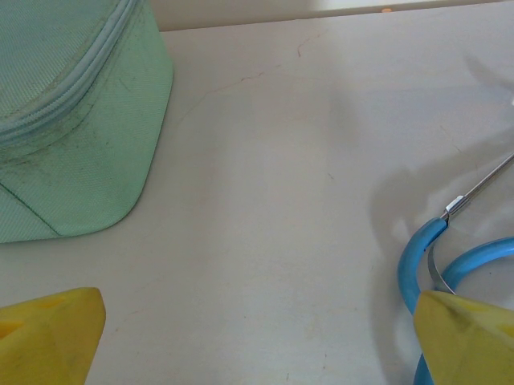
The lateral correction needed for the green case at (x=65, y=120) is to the left.
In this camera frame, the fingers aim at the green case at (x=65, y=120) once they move up.
